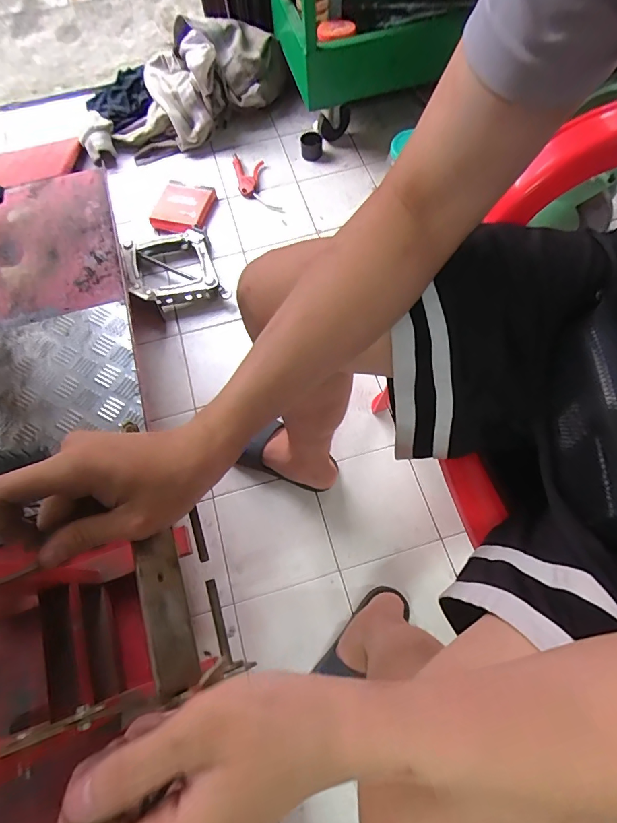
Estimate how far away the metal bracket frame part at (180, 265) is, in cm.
100.3
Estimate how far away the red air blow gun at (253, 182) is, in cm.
114.2
